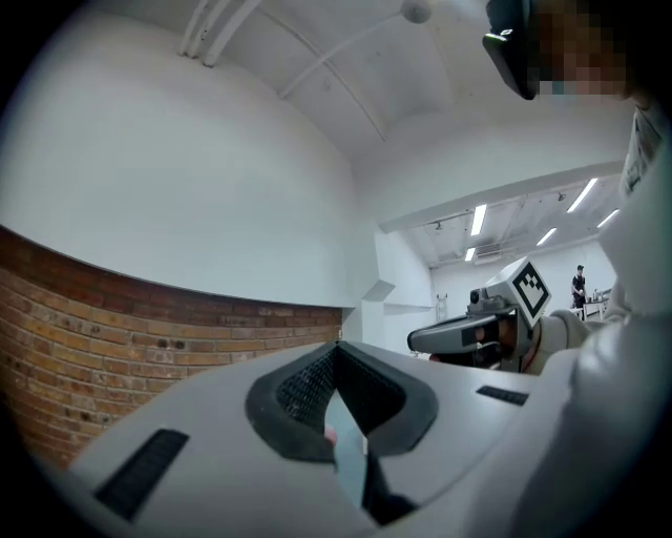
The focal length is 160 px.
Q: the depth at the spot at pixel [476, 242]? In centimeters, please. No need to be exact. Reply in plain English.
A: The estimated depth of the spot at pixel [476, 242] from the camera is 372 centimeters.
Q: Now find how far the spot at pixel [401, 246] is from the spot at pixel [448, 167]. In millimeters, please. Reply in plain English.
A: The actual distance between the spot at pixel [448, 167] and the spot at pixel [401, 246] is close to 1775 millimeters.
